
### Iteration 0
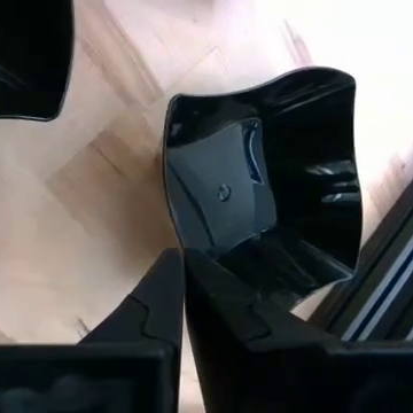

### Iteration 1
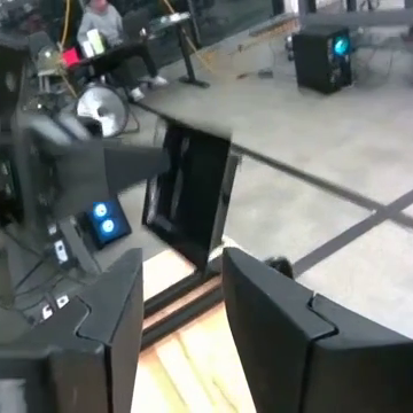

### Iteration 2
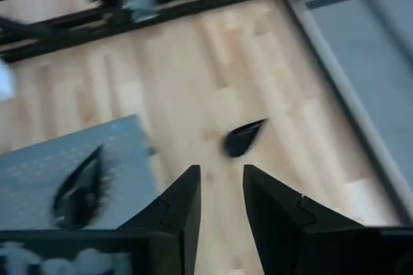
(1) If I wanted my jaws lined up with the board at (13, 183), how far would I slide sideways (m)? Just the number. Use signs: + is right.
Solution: -0.238
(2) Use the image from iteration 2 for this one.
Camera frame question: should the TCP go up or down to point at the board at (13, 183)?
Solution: down
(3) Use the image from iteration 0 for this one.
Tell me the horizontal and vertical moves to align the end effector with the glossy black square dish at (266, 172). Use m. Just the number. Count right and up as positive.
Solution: [+0.038, +0.011]
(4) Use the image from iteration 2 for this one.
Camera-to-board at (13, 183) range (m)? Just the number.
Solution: 0.293
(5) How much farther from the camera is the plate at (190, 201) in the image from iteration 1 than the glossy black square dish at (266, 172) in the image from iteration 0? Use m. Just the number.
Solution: 0.029
